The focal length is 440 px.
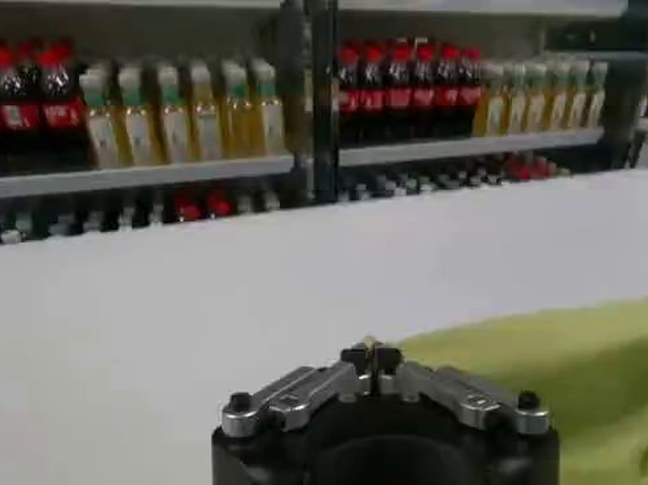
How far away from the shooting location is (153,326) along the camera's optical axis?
1.171 feet

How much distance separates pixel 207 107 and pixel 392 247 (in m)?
0.690

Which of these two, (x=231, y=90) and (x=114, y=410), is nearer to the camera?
(x=114, y=410)

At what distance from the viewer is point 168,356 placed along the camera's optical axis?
32.4cm

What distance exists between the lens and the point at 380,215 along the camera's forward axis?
1.850 ft

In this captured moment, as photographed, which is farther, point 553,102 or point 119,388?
point 553,102

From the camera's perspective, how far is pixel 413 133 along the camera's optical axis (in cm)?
117.6

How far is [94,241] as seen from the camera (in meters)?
0.498

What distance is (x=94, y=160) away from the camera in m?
0.980

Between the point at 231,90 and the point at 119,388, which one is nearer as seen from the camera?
the point at 119,388

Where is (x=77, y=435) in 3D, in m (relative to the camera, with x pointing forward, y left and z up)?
(0.261, 0.146, -0.114)

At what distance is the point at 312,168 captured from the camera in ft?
3.311

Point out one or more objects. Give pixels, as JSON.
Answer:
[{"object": "shirt", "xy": [607, 374]}]

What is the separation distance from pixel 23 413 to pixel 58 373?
0.035 metres

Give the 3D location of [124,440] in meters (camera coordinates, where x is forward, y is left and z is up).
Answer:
(0.257, 0.116, -0.116)

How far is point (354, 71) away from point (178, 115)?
0.429 metres

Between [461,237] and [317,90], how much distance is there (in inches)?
22.49

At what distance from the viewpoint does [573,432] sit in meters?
0.248
